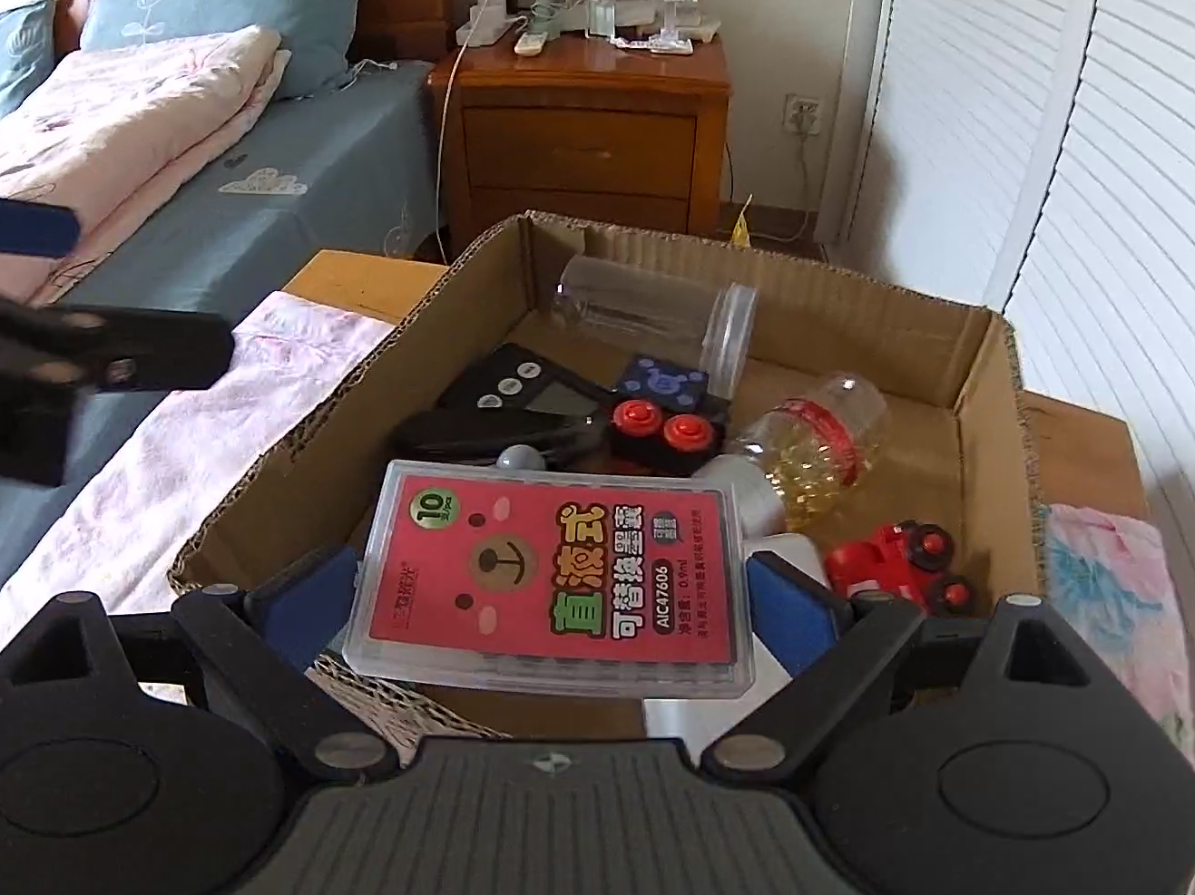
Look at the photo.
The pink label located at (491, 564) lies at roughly 13.5 centimeters from the camera.
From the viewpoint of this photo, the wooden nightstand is 100.5 centimeters away.
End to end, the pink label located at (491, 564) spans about 7.0 centimeters.
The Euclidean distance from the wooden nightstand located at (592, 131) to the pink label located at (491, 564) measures 98.5 centimeters.
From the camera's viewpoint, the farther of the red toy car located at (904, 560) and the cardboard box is the cardboard box.
